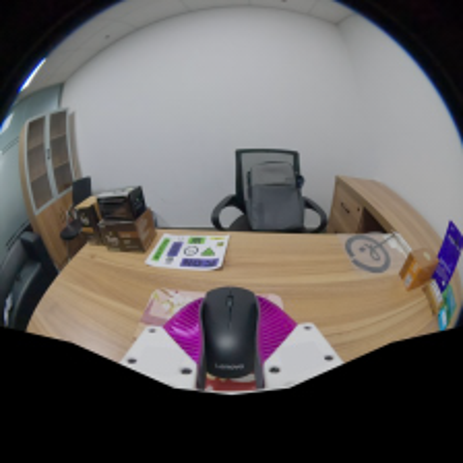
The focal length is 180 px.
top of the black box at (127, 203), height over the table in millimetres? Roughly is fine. 171 millimeters
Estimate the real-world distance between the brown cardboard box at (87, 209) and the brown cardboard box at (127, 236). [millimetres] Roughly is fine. 175 millimeters
